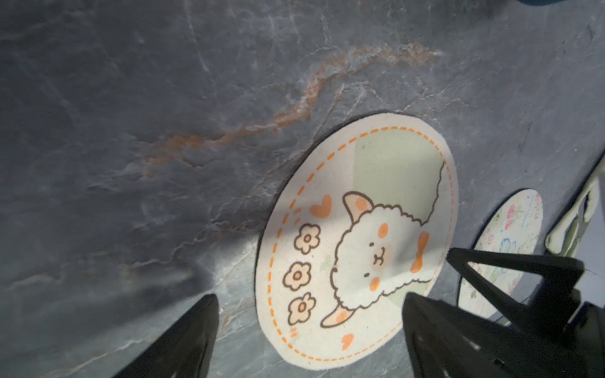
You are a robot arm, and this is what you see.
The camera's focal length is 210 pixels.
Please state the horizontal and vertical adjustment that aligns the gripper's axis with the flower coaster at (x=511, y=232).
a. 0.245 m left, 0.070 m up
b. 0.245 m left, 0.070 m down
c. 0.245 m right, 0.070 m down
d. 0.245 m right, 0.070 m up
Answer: c
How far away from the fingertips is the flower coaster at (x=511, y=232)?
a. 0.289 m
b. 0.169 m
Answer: a
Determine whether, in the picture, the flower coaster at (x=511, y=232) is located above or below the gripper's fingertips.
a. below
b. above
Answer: b
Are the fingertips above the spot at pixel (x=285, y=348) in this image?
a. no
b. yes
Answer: b
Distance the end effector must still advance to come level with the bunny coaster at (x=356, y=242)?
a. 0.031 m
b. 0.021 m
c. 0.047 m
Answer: c
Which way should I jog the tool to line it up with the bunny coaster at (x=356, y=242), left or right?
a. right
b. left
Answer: a
